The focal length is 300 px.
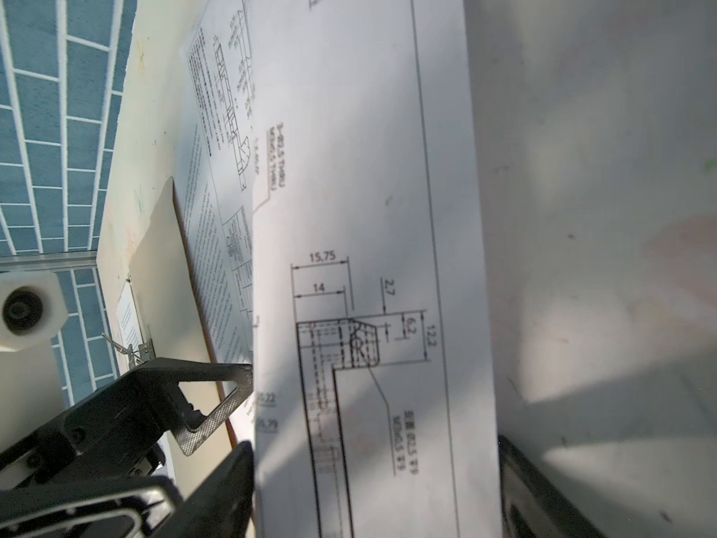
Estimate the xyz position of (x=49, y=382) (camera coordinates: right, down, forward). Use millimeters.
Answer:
(-146, 50, 145)

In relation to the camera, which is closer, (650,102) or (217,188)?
(650,102)

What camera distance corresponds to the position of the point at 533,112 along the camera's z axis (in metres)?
0.07

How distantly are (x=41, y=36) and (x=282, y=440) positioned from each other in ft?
1.54

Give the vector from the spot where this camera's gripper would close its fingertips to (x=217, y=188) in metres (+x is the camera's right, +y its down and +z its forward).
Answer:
(-0.099, -0.105, 0.121)

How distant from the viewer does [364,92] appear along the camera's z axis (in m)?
0.08

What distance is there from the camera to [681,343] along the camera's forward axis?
0.196 ft

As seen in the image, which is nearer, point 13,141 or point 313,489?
point 313,489

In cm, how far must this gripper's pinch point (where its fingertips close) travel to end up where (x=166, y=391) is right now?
14.8

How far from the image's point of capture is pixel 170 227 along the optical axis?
0.29m

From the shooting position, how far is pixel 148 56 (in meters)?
0.29

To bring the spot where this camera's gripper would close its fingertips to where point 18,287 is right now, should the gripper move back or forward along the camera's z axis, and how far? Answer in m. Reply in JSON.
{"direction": "forward", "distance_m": 0.037}

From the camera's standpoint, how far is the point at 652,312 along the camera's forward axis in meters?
0.06

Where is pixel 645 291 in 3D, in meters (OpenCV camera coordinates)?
(0.062, 0.004, 0.063)

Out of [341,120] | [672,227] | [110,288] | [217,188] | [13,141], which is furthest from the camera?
[110,288]

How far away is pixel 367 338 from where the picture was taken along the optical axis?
0.252 ft

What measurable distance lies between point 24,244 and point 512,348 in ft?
3.09

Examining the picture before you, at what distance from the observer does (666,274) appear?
0.199ft

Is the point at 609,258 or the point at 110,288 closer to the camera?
the point at 609,258

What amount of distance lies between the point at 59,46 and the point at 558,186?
0.49 m

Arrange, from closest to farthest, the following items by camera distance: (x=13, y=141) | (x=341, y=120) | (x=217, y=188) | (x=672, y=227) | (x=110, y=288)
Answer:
1. (x=672, y=227)
2. (x=341, y=120)
3. (x=217, y=188)
4. (x=13, y=141)
5. (x=110, y=288)

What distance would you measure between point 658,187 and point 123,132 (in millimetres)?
509

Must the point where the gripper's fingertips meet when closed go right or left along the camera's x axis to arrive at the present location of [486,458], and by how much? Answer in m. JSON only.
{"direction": "right", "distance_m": 0.031}

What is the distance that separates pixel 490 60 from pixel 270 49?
0.209ft

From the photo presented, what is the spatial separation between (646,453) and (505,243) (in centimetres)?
5.5

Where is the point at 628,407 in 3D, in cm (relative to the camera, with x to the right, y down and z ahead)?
(6.2, 3.0, 6.7)

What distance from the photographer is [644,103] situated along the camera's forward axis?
0.201 ft
